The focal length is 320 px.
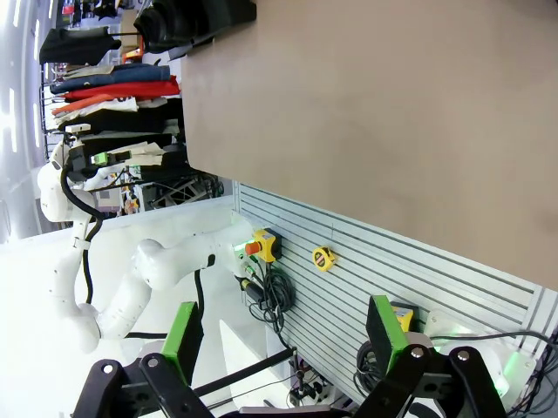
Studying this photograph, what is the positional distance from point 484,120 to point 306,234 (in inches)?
23.68

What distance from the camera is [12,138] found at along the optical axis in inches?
125.91

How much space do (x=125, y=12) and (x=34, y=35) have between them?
1779 mm

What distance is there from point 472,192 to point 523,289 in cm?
22.6

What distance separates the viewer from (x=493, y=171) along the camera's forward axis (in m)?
0.293

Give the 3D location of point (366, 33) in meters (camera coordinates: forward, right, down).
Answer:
(0.386, 0.124, -0.256)

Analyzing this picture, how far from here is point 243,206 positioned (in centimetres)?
111.8

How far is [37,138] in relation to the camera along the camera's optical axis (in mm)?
3498

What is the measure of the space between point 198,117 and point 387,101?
0.700 meters

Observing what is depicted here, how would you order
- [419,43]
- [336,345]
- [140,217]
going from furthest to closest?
1. [140,217]
2. [336,345]
3. [419,43]

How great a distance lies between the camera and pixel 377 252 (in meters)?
0.648

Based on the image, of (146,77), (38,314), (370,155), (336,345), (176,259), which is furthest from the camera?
(146,77)

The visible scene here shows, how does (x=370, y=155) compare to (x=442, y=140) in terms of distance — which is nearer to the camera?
(x=442, y=140)

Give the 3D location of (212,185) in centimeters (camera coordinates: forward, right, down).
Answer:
(358.8, -77.1, -33.9)

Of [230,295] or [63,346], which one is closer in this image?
[63,346]

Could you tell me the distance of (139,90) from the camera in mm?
1609

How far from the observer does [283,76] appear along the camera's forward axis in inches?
22.09

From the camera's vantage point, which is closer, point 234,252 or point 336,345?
point 336,345

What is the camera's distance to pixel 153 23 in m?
0.679

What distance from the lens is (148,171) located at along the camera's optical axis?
2607mm

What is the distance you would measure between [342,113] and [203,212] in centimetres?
178.9

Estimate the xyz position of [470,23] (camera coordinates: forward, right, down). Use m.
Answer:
(0.262, 0.215, -0.216)

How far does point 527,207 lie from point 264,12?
0.582m
